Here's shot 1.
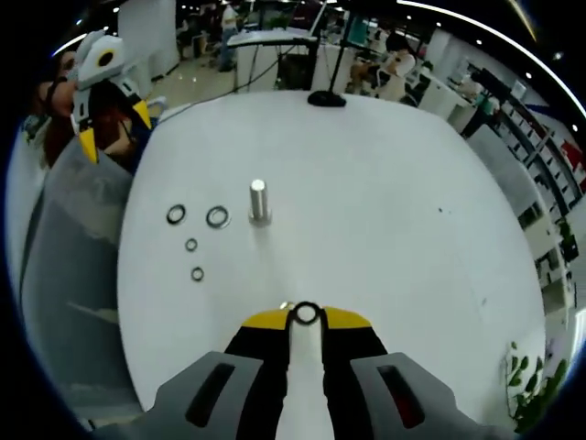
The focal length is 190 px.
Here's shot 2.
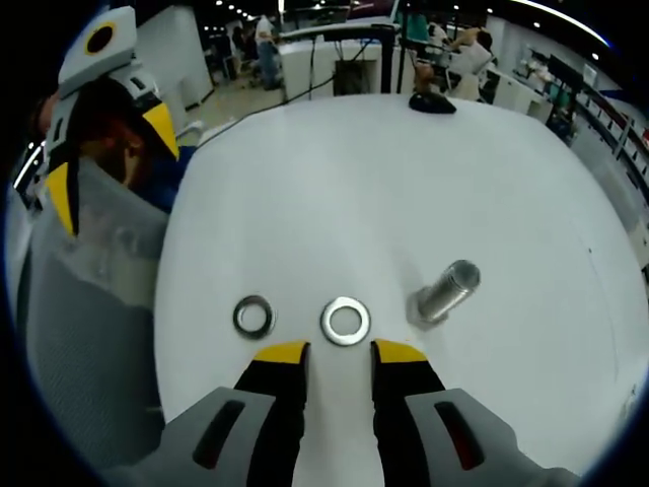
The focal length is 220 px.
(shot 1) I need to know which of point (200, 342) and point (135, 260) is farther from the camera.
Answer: My answer is point (135, 260).
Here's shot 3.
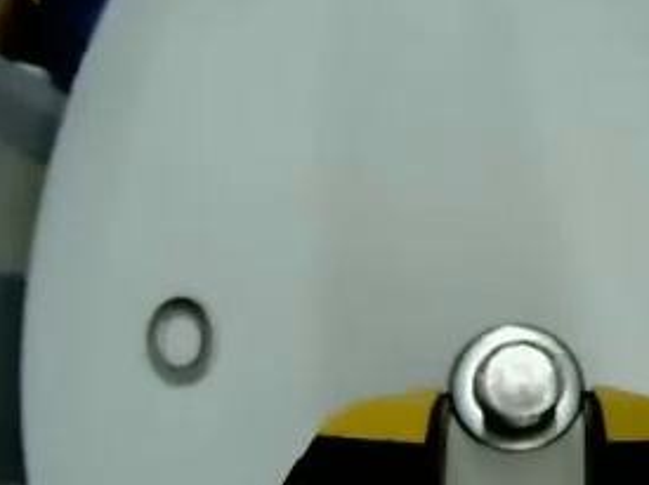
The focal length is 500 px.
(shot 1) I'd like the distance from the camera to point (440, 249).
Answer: Its depth is about 10.8 inches.
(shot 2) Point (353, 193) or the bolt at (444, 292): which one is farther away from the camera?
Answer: Point (353, 193), it's more distant.
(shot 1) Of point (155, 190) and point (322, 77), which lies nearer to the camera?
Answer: Point (155, 190) is nearer.
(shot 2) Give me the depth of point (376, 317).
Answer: 5.8 inches from the camera.
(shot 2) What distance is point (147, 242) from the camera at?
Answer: Its depth is about 7.5 inches.
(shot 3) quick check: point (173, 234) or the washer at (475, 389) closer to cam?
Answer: The washer at (475, 389).
